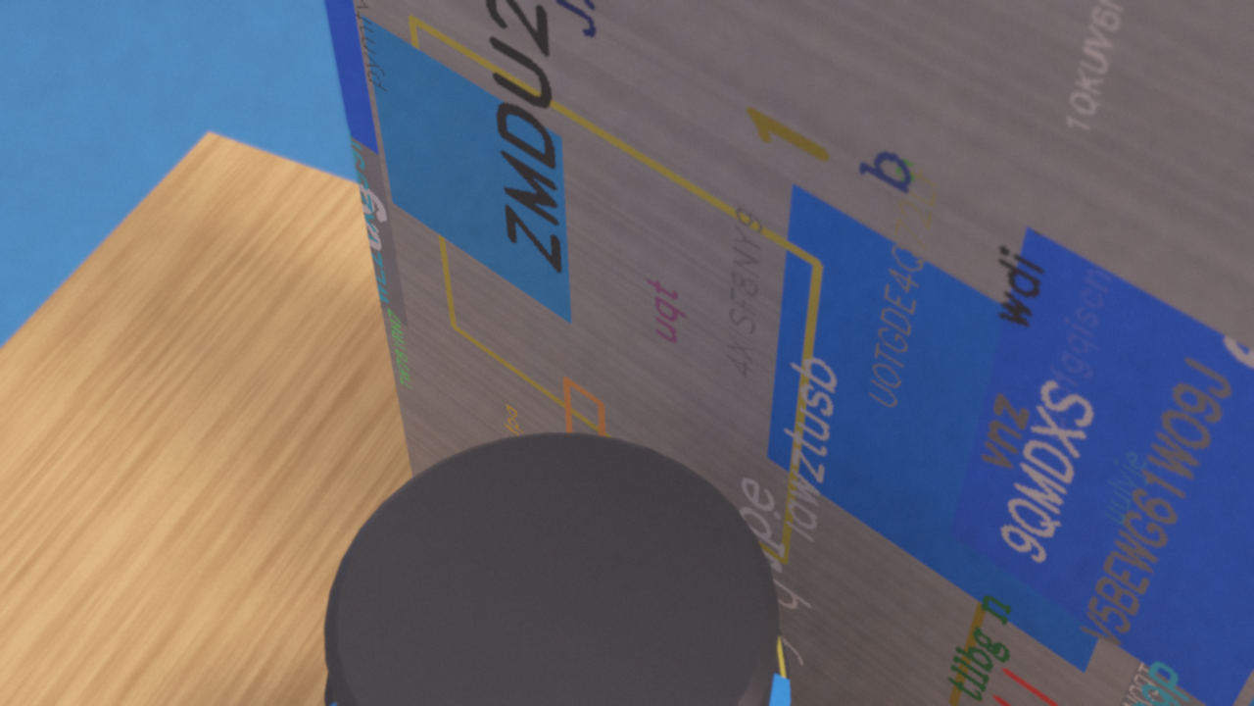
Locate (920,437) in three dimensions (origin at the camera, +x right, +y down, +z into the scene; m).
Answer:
(0.042, 0.012, 0.231)

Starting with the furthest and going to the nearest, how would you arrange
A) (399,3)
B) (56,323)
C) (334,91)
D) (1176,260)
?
(334,91), (56,323), (399,3), (1176,260)

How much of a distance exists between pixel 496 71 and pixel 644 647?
93mm

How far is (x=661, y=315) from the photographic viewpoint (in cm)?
26.0

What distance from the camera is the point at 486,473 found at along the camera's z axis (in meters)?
0.23

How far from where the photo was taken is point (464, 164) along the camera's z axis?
10.82 inches

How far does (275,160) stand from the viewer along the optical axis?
0.49m

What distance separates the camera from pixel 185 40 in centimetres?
191.2

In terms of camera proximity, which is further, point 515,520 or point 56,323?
point 56,323

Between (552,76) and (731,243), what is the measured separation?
0.04 meters

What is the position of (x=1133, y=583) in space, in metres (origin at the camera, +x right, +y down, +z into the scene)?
(0.068, 0.031, 0.217)

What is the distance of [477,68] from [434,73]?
0.01 m

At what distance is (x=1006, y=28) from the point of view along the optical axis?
0.18 m

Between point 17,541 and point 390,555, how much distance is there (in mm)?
215

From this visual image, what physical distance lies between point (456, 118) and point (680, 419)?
0.06 m

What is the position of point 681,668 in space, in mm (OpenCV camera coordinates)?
(7, 41, 210)

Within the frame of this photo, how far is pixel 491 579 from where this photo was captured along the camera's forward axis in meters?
0.22

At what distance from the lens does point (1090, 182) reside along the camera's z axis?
180 millimetres

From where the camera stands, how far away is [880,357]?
0.742 ft

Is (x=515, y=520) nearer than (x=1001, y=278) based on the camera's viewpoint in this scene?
No

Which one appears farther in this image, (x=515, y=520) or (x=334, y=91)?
(x=334, y=91)

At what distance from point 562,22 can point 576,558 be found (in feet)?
0.25

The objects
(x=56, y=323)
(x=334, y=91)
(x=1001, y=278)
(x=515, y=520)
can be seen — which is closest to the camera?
(x=1001, y=278)
